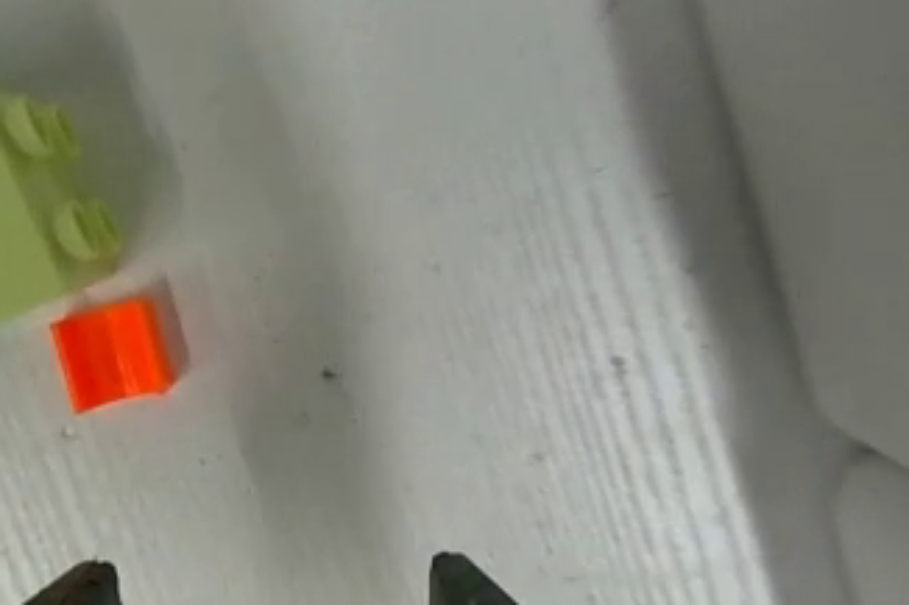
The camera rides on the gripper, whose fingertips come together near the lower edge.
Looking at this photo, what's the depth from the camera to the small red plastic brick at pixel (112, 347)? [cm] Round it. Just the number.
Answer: 18
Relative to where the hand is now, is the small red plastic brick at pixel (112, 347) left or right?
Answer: left
